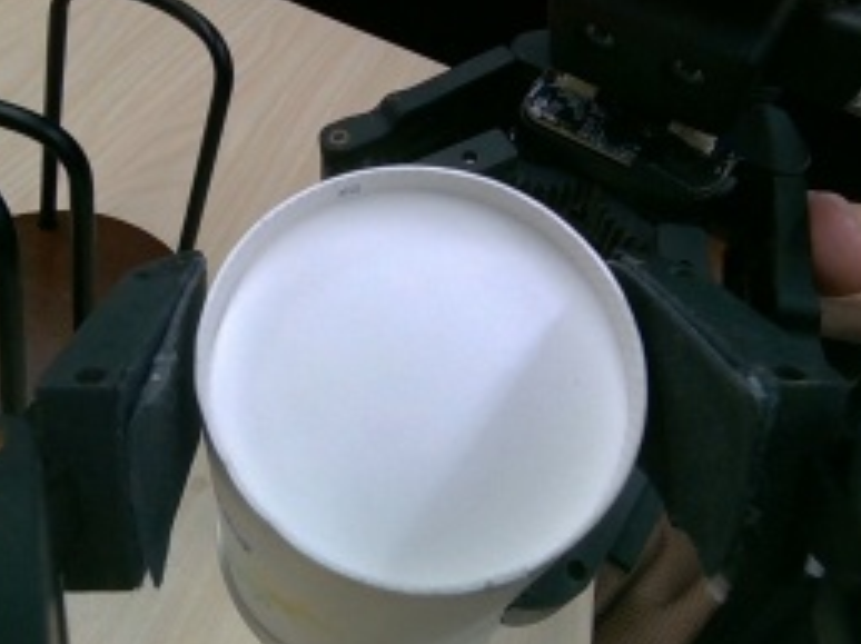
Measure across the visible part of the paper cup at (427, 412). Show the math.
Actual span: about 4.8 cm
Opposite edges: (205, 412), (642, 412)
Span in pixels = 642 - 205 = 437 px
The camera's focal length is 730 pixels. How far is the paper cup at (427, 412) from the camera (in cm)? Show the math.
Depth = focal length * actual span / span in pixels = 730 * 4.8 / 437 = 8.0 cm
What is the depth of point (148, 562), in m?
0.074
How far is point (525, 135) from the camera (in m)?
0.173
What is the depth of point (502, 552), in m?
0.074
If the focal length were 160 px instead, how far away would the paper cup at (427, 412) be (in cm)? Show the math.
Depth = focal length * actual span / span in pixels = 160 * 4.8 / 437 = 1.8 cm
